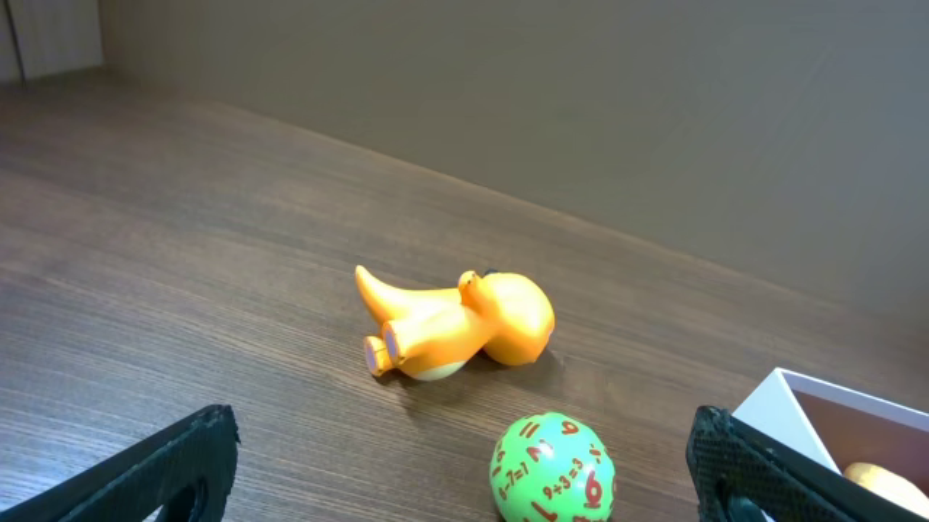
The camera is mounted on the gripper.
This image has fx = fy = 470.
What advance is still needed to bring the fingertips level with the green egg-shaped toy @ (553, 473)? Measure in centimetres. Leave out the unit.
8.7
which way in the cam pic up or down so the jaws face the green egg-shaped toy @ (553, 473)
down
